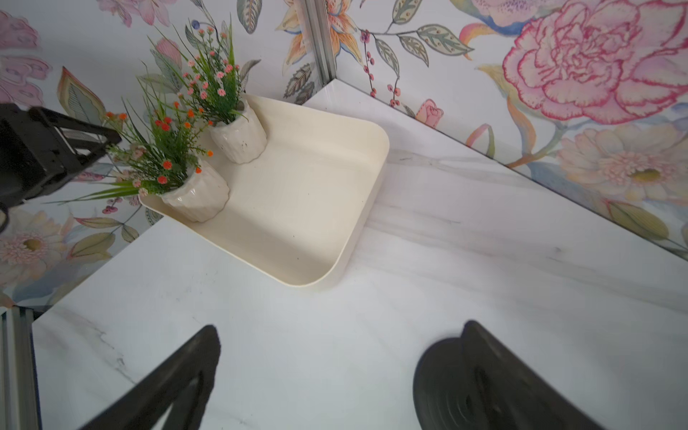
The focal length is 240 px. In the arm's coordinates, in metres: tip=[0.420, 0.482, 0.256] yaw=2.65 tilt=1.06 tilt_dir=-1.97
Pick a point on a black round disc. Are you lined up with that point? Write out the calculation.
Black round disc: at (447, 376)
Where the gripper would land if it went straight down: (368, 368)
Error right in the image: about 0.085 m
Error up in the image: about -0.006 m
Image right, in the arm's axes = (cos(yaw), sin(yaw)) = (cos(2.65), sin(2.65)) = (-0.882, 0.472)
Image up, in the arm's axes = (-sin(yaw), cos(yaw)) = (-0.472, -0.882)
Move = error right * image right + error up * image up = 0.085 * (-0.882, 0.472) + (-0.006) * (-0.472, -0.882) = (-0.072, 0.045) m
Target = tip + move = (0.420, 0.482) + (-0.072, 0.045) = (0.348, 0.527) m
Length of the move = sqrt((-0.072)^2 + 0.045^2) = 0.085 m
Lined up (within 0.02 m)? 0.085 >= 0.02, so no
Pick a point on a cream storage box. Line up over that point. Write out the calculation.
Cream storage box: at (297, 192)
Where the gripper would land if it went straight down: (368, 368)
Error right in the image: about -0.109 m
Error up in the image: about 0.242 m
Image right, in the arm's axes = (cos(yaw), sin(yaw)) = (cos(2.65), sin(2.65)) = (-0.882, 0.472)
Image up, in the arm's axes = (-sin(yaw), cos(yaw)) = (-0.472, -0.882)
Move = error right * image right + error up * image up = -0.109 * (-0.882, 0.472) + 0.242 * (-0.472, -0.882) = (-0.018, -0.265) m
Target = tip + move = (0.420, 0.482) + (-0.018, -0.265) = (0.402, 0.217) m
Length of the move = sqrt((-0.018)^2 + (-0.265)^2) = 0.266 m
Lined up already (within 0.02 m)? 0.266 >= 0.02, so no
